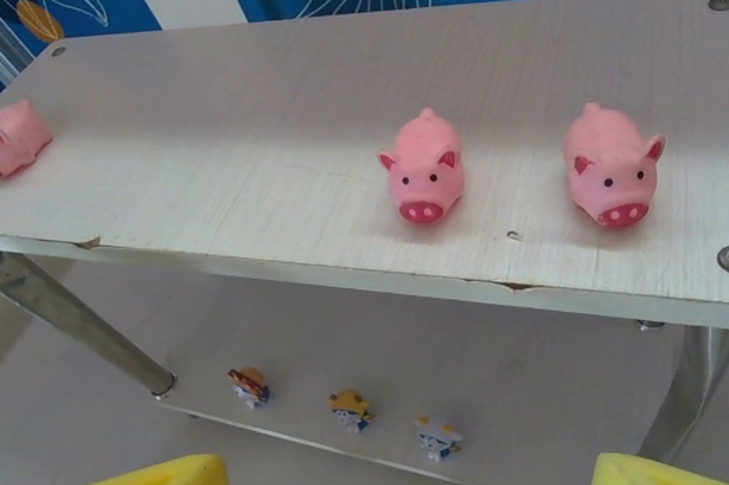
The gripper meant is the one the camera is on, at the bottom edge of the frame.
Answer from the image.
Q: Tell me the end-effector-frame translation to the top board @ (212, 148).
1) right by 10.8 cm / up by 0.6 cm / forward by 23.2 cm
2) left by 10.8 cm / up by 0.6 cm / forward by 23.2 cm
A: 2
Q: Work out how much the end effector should move sideways and vertically to point at the pink pig toy @ (613, 162).
1) left by 7.2 cm / up by 2.5 cm
2) right by 7.2 cm / down by 2.5 cm
3) right by 7.2 cm / up by 2.5 cm
4) left by 7.2 cm / down by 2.5 cm
A: 3
Q: What's the left-right separation from the fingertips to the small figurine @ (9, 142)?
1) left by 24.0 cm
2) right by 24.0 cm
A: 1
Q: How far up or down in the gripper frame must the TCP shift to be aligned with the small figurine @ (9, 142) in cm?
A: up by 0.5 cm
